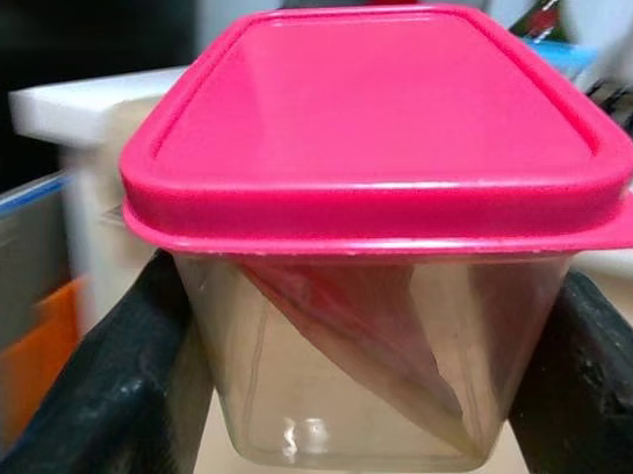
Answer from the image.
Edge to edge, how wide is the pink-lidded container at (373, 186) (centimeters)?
7.2
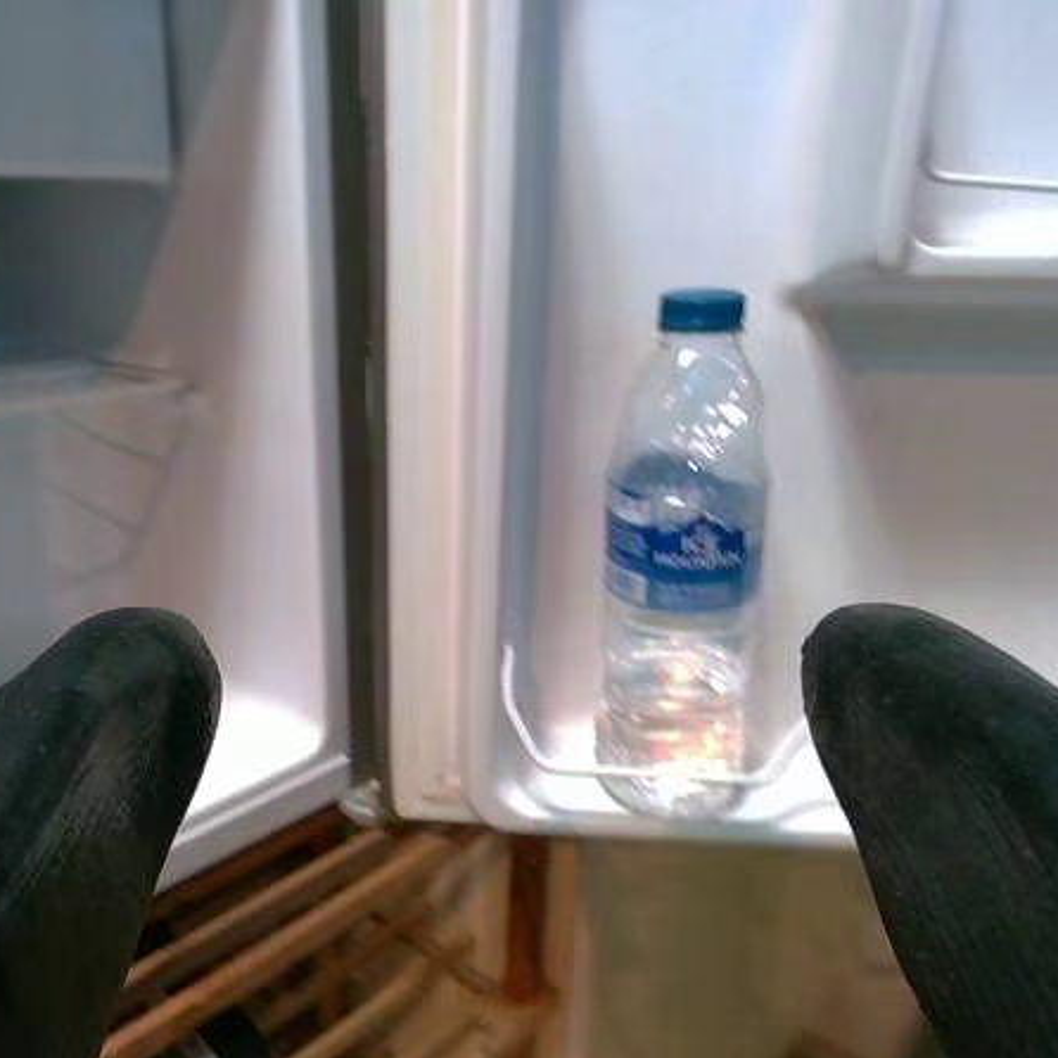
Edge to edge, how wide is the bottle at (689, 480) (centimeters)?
5.8
